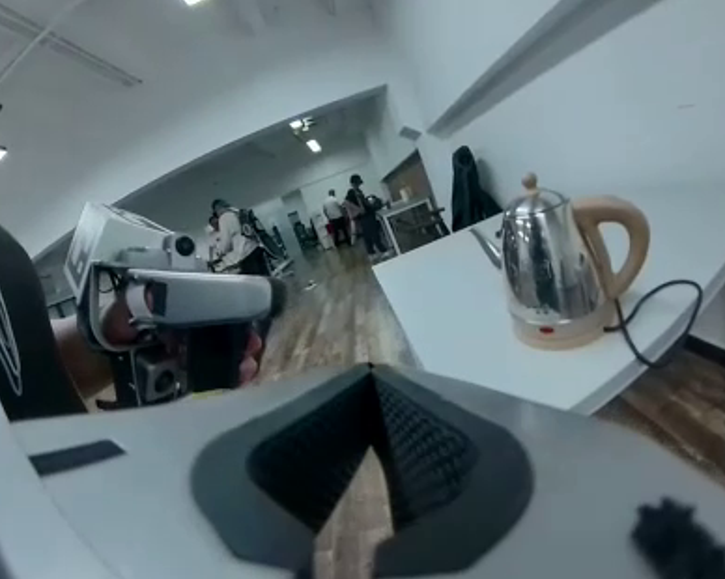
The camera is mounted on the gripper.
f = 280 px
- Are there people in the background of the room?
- Yes, several people.
- What's the depth to pixel (x=488, y=262), in centimeters? No need to be exact. Write numbers in words.
- seventy-five centimetres
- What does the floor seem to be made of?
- The floor seems to be made of wood or wood-look planks.
- Depth reading at pixel (x=423, y=42), in centimeters? No need to be exact. Write numbers in words.
- one hundred fifty-nine centimetres
- Which one's further back, pixel (x=305, y=342) or the kettle seen at (x=548, y=254)?
- pixel (x=305, y=342)
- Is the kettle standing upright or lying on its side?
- Standing upright.
- How far does the camera sit from pixel (x=393, y=96), in centimeters? No need to be exact. Write numbers in words.
- two hundred forty-two centimetres
